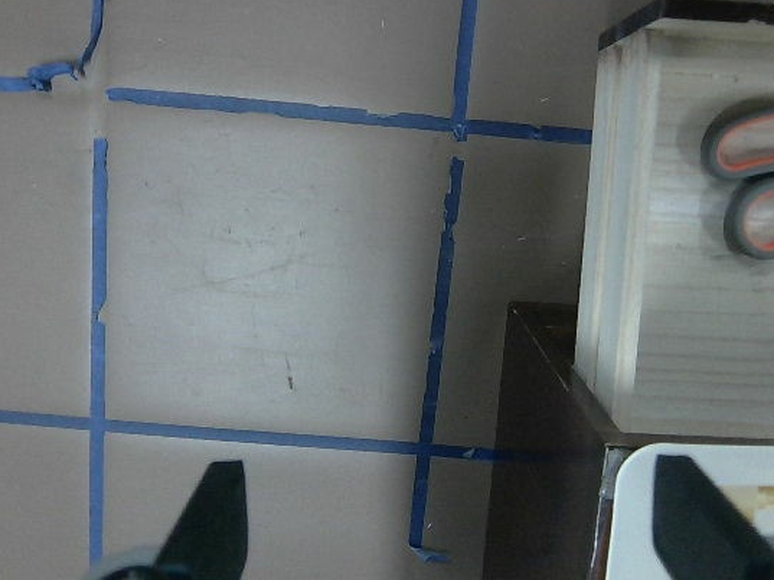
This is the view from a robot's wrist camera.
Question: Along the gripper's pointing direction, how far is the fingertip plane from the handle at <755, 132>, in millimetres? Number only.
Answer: 191

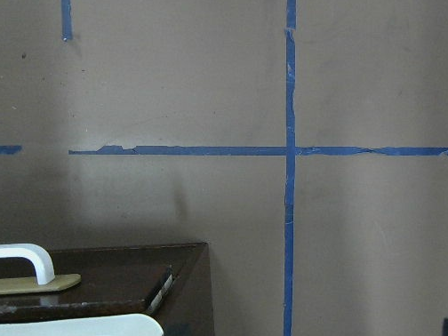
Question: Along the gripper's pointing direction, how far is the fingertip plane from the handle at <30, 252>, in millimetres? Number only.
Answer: 197

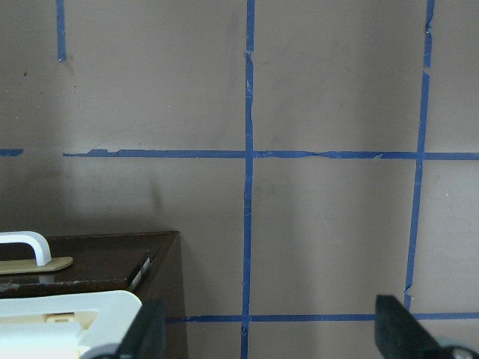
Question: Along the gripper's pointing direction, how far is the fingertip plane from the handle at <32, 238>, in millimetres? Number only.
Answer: 200

